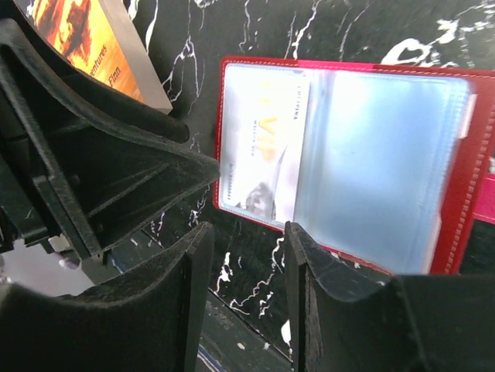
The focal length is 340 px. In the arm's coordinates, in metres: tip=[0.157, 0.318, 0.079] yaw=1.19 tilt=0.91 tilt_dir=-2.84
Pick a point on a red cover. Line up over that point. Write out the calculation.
Red cover: pixel (492, 83)
Going straight down, the gripper lands at: (308, 204)
Gap right in the picture ≈ 0.081 m
Gap up in the picture ≈ 0.061 m
Picture right, in the arm's axes = (cos(yaw), sin(yaw)) = (cos(1.19), sin(1.19)) = (0.372, 0.928)
Picture up, in the arm's axes = (-sin(yaw), cos(yaw)) = (-0.928, 0.372)
Move = gap right × picture right + gap up × picture up = 0.081 × (0.372, 0.928) + 0.061 × (-0.928, 0.372) = (-0.026, 0.098) m
Target = tip + move = (0.157, 0.318) + (-0.026, 0.098) = (0.131, 0.416) m
Distance to move = √((-0.026)² + 0.098²) = 0.101 m
Lined up to begin with (within 0.02 m)? 0.101 ≥ 0.02, so no
